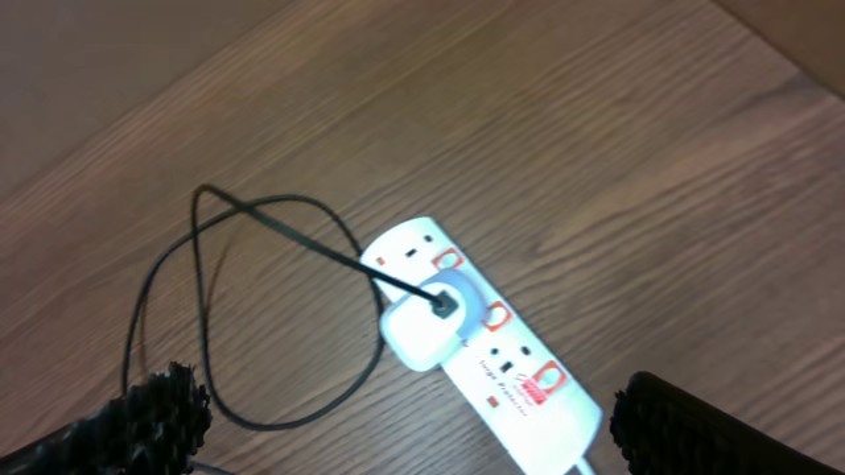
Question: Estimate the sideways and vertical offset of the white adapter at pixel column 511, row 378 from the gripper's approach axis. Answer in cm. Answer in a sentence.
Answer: To line the gripper up with the white adapter at pixel column 511, row 378 in its own frame, it should move 6.2 cm right and 13.7 cm down.

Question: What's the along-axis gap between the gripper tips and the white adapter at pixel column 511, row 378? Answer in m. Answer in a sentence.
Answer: To be level with the white adapter at pixel column 511, row 378, the gripper must still advance 0.152 m.

